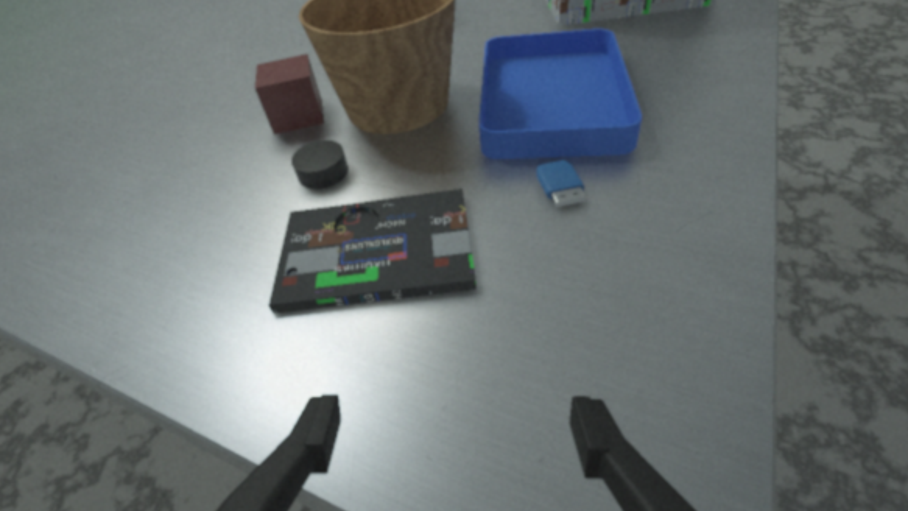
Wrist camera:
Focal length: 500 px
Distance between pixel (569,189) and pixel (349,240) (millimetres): 148 mm
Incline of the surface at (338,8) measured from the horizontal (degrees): 80°
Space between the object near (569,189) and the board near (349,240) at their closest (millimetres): 53 mm
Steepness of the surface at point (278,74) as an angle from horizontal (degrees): 1°
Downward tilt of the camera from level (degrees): 47°
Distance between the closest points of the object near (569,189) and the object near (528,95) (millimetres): 14 mm
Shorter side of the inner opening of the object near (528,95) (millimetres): 111 mm
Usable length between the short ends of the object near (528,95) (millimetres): 156 mm
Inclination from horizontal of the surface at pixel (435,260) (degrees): 0°
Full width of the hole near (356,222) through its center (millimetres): 31 mm
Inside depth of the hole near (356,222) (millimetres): 5 mm
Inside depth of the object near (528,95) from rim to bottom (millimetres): 22 mm
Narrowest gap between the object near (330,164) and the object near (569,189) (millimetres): 143 mm
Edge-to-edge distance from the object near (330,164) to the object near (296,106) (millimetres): 54 mm
